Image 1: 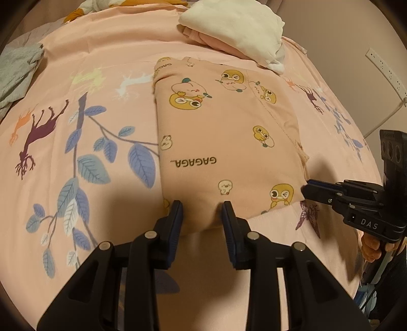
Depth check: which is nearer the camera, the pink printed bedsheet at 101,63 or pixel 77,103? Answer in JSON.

{"result": "pixel 77,103"}

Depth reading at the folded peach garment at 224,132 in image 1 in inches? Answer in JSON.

{"result_in": 5.7}

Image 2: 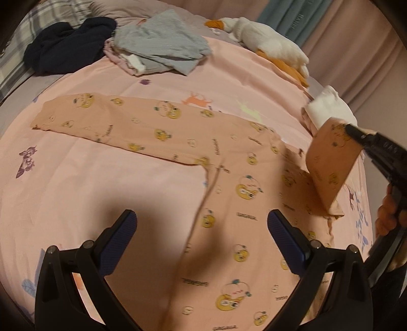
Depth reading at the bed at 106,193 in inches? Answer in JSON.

{"result_in": 6.3}

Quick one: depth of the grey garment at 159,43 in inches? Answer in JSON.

{"result_in": 12.1}

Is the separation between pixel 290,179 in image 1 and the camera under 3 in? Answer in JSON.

{"result": false}

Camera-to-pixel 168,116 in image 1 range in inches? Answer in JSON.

{"result_in": 5.7}

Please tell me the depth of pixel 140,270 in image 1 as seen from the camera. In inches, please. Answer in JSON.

{"result_in": 2.0}

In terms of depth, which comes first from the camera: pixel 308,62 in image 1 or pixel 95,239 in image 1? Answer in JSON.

{"result": "pixel 95,239 in image 1"}

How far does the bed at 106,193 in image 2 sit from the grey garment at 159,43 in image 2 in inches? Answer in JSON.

{"result_in": 15.3}

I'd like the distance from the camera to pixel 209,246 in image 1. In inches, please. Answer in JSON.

{"result_in": 4.5}

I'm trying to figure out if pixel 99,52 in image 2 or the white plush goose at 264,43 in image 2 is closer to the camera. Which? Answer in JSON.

{"result": "pixel 99,52 in image 2"}

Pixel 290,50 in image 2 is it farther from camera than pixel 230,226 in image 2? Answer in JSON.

{"result": true}

